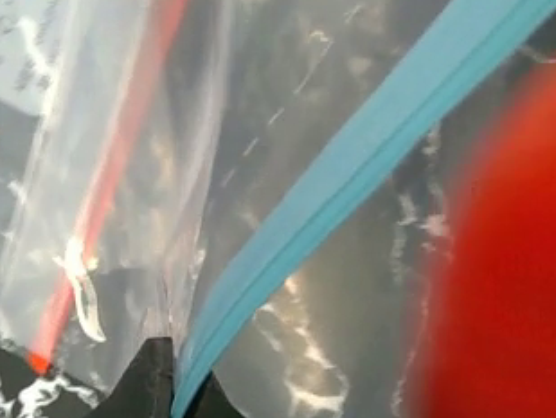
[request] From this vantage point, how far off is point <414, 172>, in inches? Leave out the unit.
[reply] 11.3
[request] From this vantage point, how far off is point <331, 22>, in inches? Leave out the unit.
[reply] 11.3
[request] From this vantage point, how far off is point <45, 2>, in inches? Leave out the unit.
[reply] 12.2
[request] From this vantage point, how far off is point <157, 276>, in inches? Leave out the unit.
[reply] 12.4
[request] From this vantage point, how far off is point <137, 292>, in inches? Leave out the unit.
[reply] 12.5
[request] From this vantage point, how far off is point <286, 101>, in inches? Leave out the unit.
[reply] 11.6
